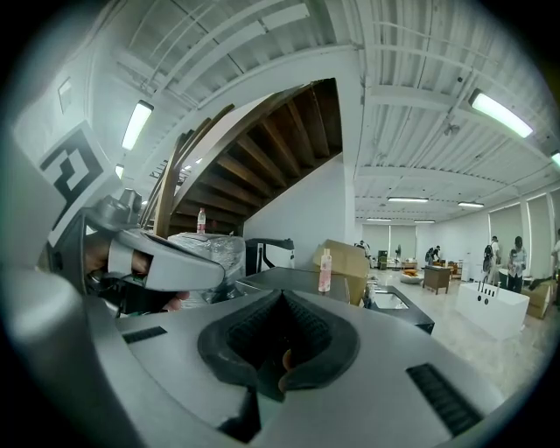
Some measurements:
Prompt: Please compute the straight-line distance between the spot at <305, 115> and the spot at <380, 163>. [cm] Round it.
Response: Roughly 186 centimeters

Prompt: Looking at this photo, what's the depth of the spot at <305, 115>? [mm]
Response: Roughly 1160 millimeters

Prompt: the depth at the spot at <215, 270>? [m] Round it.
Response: Roughly 0.12 meters

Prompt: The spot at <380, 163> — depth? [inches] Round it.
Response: Roughly 81 inches

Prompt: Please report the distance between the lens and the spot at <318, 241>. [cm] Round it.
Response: Roughly 194 centimeters

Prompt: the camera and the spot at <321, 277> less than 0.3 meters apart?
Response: Nope

